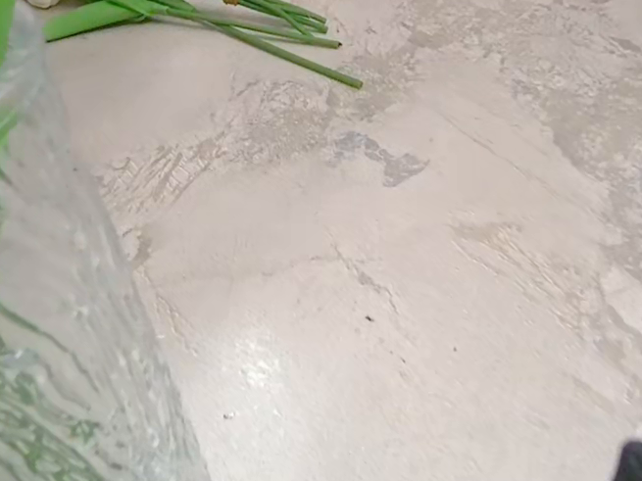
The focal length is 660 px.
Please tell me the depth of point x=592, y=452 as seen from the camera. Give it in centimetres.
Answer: 28.1 cm.
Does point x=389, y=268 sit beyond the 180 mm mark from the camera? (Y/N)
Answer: Y.
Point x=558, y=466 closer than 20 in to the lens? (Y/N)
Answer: Y.
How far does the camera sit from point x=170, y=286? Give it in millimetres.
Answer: 346 mm.
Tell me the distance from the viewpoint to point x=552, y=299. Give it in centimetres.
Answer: 32.8 cm.
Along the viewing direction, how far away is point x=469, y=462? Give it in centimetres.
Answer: 28.1 cm.
